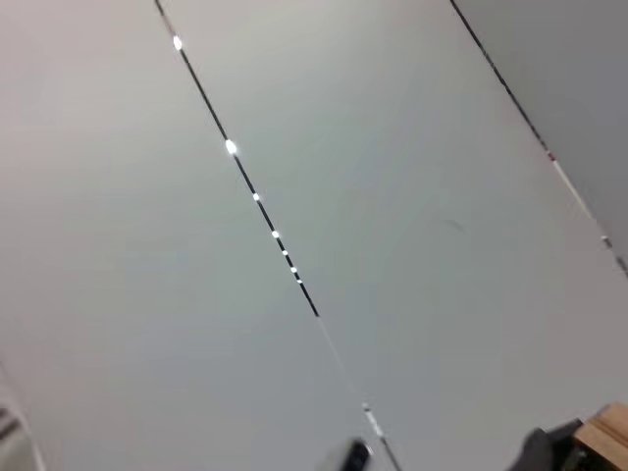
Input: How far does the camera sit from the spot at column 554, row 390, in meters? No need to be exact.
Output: 0.79 m
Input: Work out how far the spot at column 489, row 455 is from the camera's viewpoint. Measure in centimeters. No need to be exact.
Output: 78 cm
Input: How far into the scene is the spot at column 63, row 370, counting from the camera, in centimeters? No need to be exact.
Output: 80 cm
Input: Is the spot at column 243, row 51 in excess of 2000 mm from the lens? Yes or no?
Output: no
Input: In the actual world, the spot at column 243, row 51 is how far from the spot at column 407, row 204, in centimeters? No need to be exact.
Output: 33 cm
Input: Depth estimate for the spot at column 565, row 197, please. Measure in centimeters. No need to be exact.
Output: 84 cm
